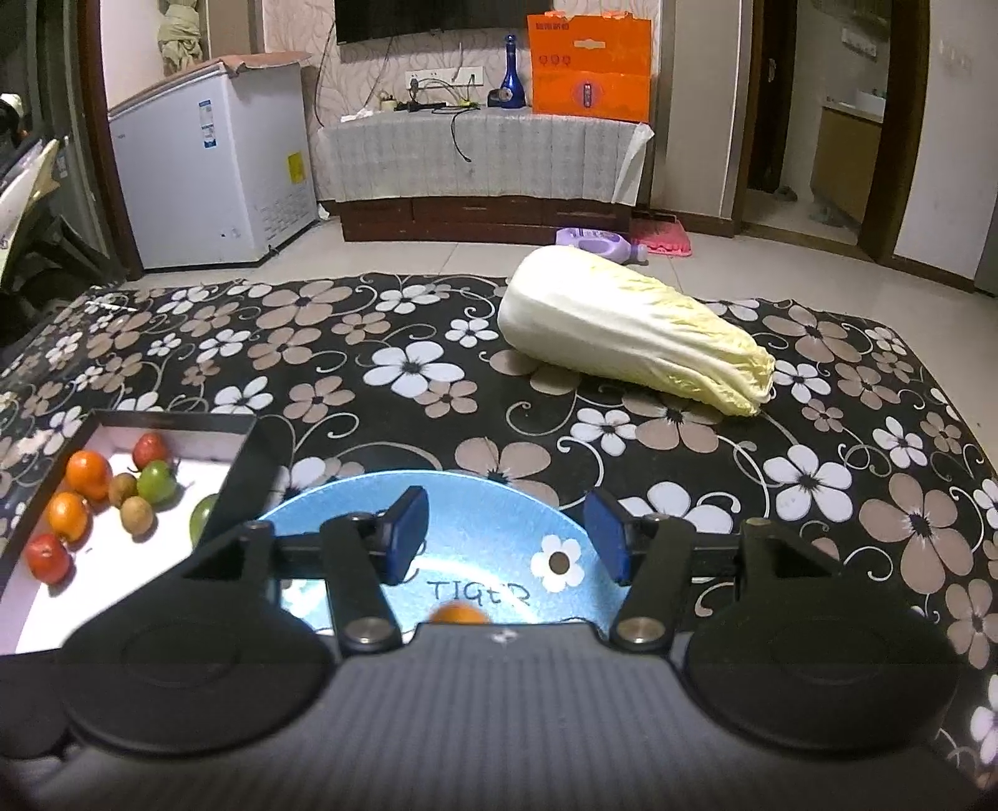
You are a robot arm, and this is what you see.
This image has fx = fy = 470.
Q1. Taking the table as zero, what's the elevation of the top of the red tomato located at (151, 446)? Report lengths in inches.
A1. 1.2in

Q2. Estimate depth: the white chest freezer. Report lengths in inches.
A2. 54.7in

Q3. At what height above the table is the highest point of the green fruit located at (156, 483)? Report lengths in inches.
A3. 1.0in

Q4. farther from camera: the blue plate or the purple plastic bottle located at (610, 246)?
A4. the purple plastic bottle

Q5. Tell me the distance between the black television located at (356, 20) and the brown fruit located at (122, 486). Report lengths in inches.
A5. 83.1in

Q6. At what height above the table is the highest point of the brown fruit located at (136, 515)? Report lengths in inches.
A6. 0.9in

